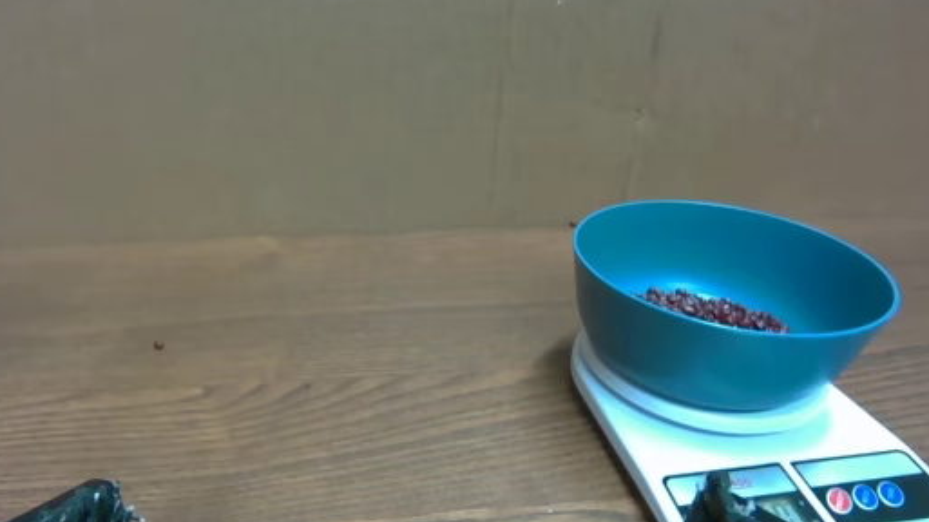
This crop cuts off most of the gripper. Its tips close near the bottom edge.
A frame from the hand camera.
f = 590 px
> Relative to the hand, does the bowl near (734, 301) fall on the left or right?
right
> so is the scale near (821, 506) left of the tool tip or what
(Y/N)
N
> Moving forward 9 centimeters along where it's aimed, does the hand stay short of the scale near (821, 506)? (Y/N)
Y
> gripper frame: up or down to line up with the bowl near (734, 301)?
down
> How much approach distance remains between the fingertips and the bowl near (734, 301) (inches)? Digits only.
11.3
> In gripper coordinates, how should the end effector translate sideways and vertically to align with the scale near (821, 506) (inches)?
right 7.8, down 5.5
